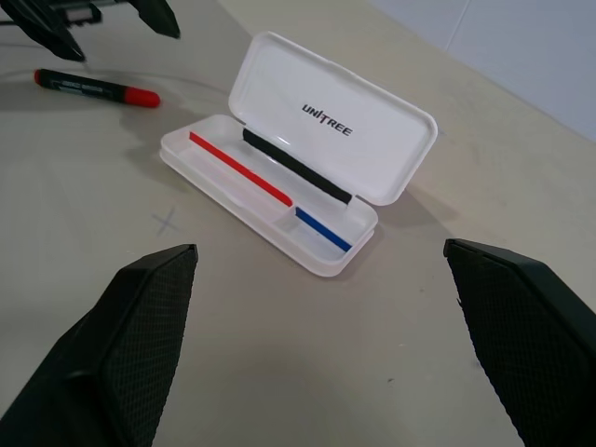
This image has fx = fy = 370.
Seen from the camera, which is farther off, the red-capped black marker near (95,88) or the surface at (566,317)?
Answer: the red-capped black marker near (95,88)
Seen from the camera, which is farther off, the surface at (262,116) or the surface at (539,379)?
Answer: the surface at (262,116)
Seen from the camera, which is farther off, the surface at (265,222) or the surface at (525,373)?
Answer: the surface at (265,222)
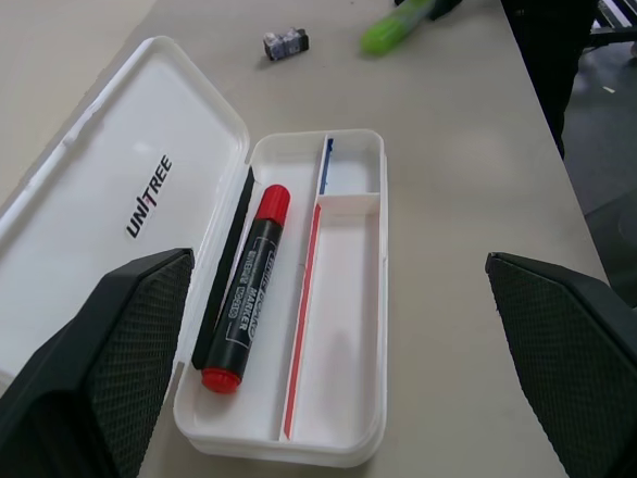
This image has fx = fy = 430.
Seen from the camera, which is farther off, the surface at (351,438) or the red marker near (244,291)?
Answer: the red marker near (244,291)
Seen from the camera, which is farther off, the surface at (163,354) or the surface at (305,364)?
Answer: the surface at (305,364)
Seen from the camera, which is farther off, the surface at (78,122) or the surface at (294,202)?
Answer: the surface at (294,202)
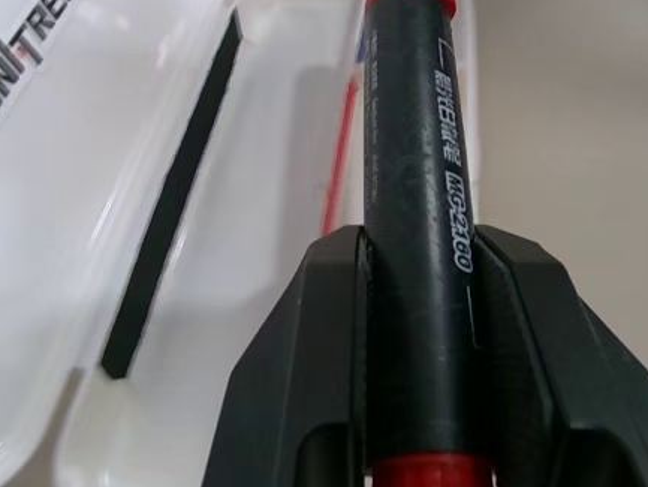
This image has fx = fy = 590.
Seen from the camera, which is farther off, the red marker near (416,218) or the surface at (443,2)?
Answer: the surface at (443,2)
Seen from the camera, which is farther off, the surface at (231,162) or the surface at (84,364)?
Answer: the surface at (231,162)
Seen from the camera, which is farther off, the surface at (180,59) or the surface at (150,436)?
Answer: the surface at (180,59)
